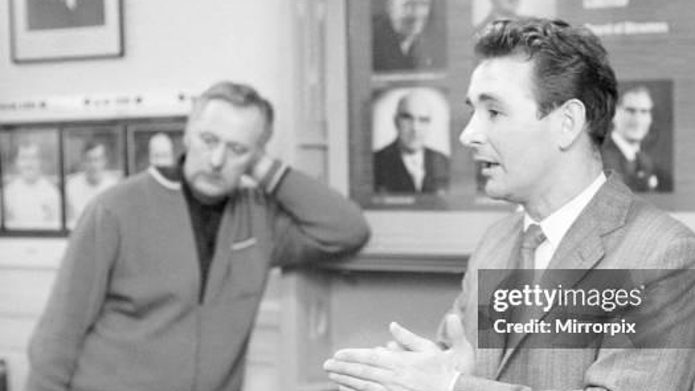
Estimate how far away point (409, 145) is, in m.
2.453
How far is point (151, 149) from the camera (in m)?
2.820
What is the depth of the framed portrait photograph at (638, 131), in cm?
218.2
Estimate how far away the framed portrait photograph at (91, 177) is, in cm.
292.6
